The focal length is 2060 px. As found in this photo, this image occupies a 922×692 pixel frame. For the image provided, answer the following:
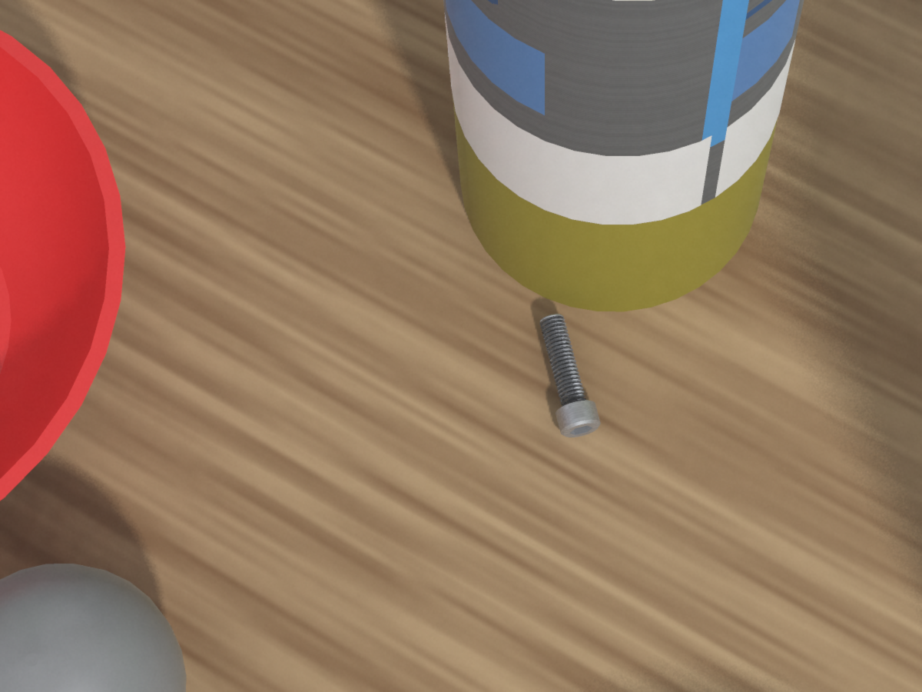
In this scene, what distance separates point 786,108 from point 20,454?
166 millimetres

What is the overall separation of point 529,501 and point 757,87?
9.5 centimetres

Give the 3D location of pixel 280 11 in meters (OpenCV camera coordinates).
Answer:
(-0.038, -0.069, 0.428)

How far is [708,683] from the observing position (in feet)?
1.221

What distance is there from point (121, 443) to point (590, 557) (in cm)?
9.2

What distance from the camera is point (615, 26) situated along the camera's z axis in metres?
0.300

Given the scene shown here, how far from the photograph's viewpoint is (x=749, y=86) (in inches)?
13.03

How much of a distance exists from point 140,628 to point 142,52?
13.5 centimetres

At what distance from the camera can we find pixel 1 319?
0.400 m

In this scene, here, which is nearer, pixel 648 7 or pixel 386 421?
pixel 648 7

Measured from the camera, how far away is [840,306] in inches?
15.68

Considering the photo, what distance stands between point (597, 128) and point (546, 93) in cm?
1.1

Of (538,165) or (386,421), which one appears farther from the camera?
(386,421)

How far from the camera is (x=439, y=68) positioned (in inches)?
16.58

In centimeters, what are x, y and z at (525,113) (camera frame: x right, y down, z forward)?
(1.1, -3.8, 33.5)

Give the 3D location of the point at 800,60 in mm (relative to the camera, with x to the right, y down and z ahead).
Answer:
(69, -58, 418)

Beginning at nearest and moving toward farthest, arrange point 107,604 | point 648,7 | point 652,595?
point 648,7
point 107,604
point 652,595

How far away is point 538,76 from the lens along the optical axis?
32.0 cm

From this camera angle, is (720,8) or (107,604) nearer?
(720,8)

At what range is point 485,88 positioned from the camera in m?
0.339

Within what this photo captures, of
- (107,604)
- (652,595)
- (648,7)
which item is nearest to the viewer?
(648,7)

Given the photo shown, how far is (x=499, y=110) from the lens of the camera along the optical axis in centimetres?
34.1

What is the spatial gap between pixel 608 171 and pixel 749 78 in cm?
3.0
